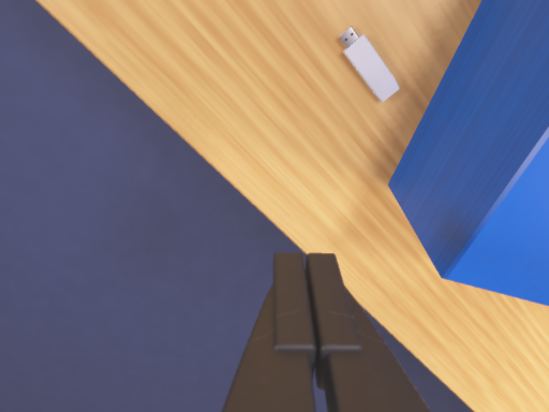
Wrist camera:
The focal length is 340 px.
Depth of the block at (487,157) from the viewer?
Its depth is about 13.2 centimeters.
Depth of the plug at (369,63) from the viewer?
Its depth is about 17.7 centimeters.
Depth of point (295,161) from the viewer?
Its depth is about 21.2 centimeters.
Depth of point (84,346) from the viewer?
Its depth is about 138.4 centimeters.
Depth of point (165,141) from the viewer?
Its depth is about 93.7 centimeters.
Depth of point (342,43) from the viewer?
Its depth is about 17.5 centimeters.
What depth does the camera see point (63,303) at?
Maybe 126.6 centimeters.
